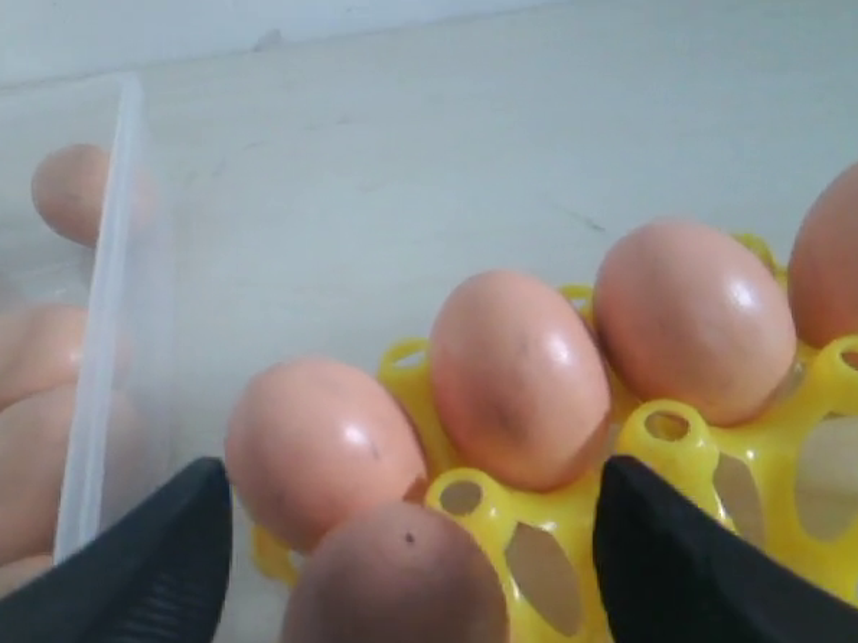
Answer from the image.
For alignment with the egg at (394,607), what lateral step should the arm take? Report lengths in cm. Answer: left 0.3 centimetres
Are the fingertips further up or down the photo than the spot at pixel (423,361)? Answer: down
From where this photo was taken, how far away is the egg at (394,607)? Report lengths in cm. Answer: 9.9 centimetres
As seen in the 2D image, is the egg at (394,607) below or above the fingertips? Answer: below
